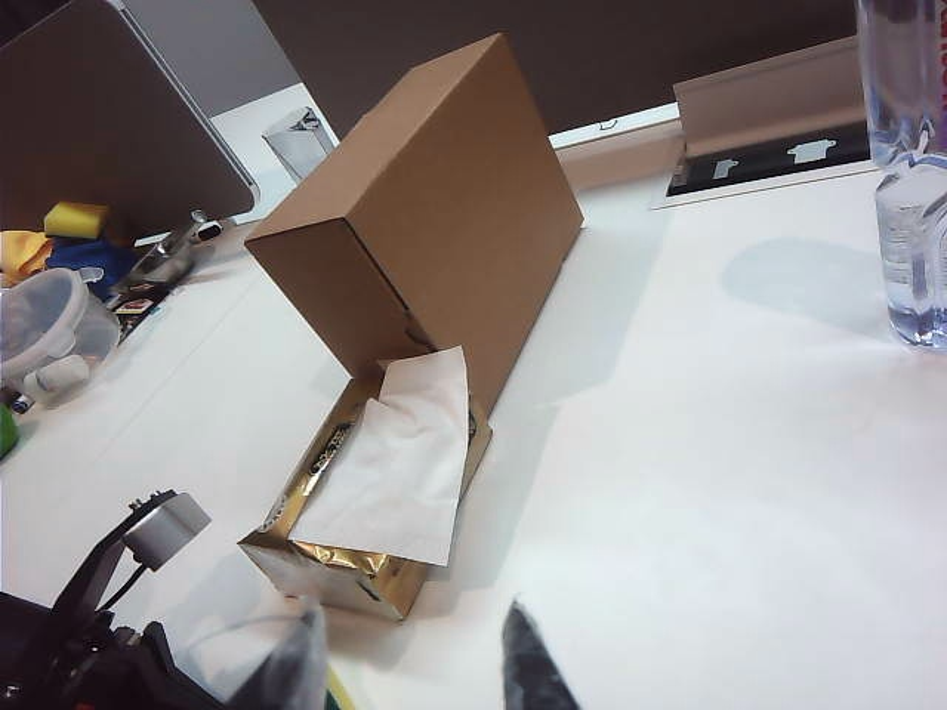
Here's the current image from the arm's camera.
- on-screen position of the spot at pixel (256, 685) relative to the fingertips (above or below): below
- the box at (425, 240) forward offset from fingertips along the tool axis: 32 centimeters
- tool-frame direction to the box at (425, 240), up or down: down
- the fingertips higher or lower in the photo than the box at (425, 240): lower
